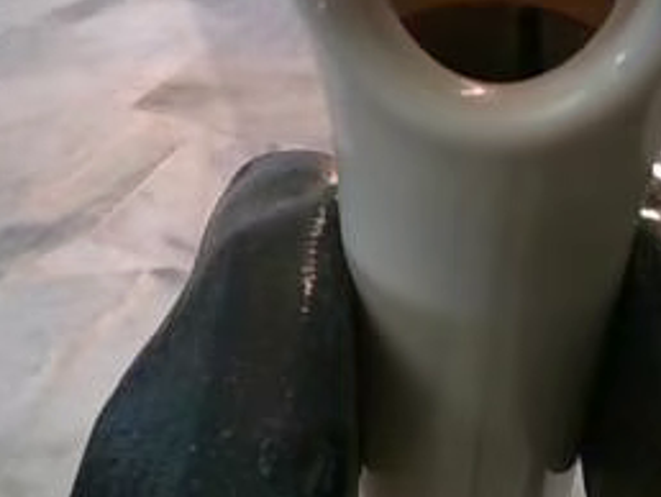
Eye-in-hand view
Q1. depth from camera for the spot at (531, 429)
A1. Approx. 82 mm

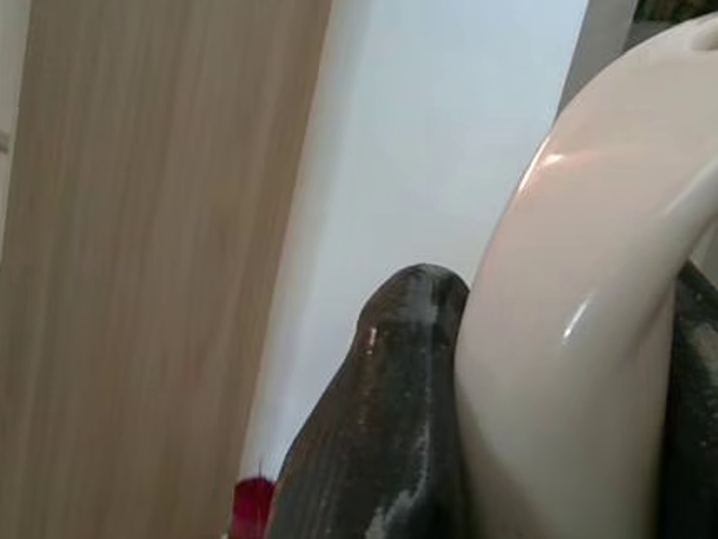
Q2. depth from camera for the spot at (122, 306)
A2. Approx. 977 mm

